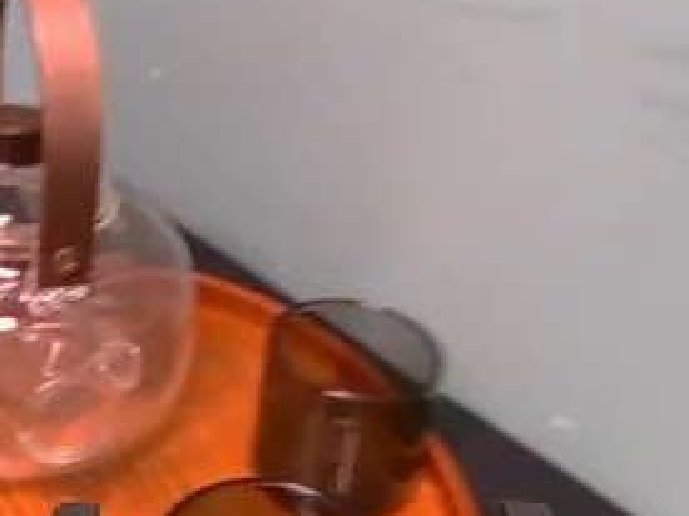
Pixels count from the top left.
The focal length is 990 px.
Report the point-to-point distance between the spot at x=637, y=459 and the spot at x=43, y=83.
Options: 39.6 cm | 27.9 cm
Answer: 27.9 cm
Which lies at the greater depth: the spot at x=339, y=121 or the spot at x=201, y=502?
Options: the spot at x=339, y=121 | the spot at x=201, y=502
Answer: the spot at x=339, y=121
As seen in the photo, which lies farther from the camera: the spot at x=43, y=83 or the spot at x=662, y=379?
Options: the spot at x=662, y=379 | the spot at x=43, y=83
Answer: the spot at x=662, y=379
Check the photo: how much farther is the spot at x=637, y=459 than the spot at x=321, y=444?
Options: 3.0 cm | 1.5 cm | 5.9 cm
Answer: 5.9 cm
In this picture, how far from the camera is the spot at x=364, y=494?
Options: 25.0 cm | 53.0 cm | 36.4 cm
Answer: 36.4 cm
